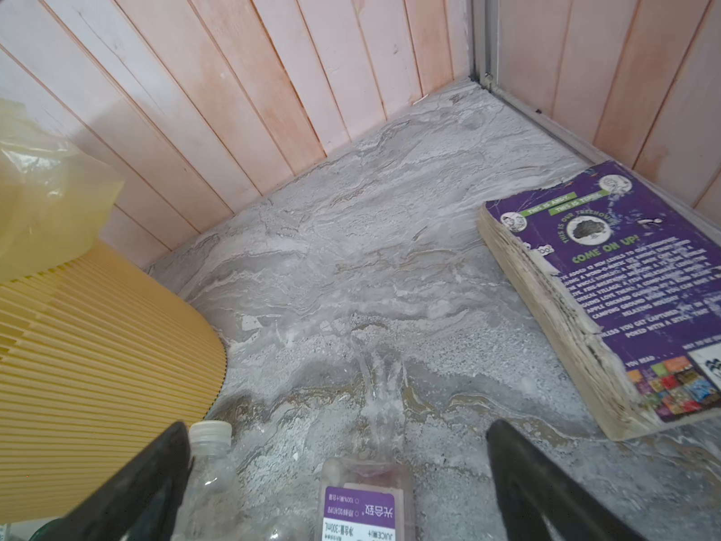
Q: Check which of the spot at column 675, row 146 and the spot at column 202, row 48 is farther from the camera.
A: the spot at column 202, row 48
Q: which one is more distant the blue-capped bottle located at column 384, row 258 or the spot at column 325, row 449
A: blue-capped bottle not visible
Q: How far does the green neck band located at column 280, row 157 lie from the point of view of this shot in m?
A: not in this picture
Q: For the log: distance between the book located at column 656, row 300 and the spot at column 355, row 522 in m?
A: 0.257 m
